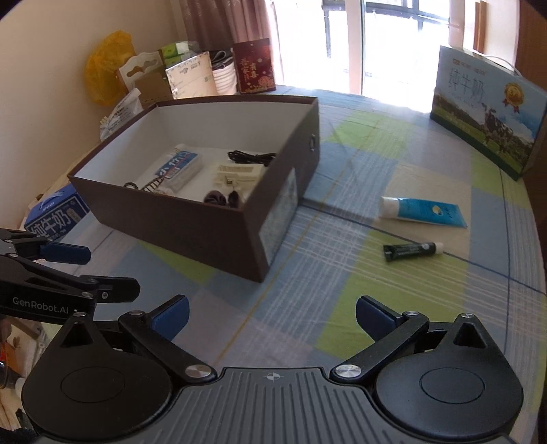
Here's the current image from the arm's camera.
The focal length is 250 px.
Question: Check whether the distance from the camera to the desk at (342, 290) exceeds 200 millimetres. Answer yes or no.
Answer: yes

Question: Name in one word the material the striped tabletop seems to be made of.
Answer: Wood

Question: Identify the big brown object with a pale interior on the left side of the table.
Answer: It is an open box with some small items inside.

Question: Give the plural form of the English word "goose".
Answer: Geese

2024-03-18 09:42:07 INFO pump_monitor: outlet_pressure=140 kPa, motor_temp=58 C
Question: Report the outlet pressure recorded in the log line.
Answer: 140 kPa

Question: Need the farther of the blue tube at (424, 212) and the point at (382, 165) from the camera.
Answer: point at (382, 165)

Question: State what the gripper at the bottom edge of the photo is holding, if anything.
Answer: The gripper isn't holding anything.

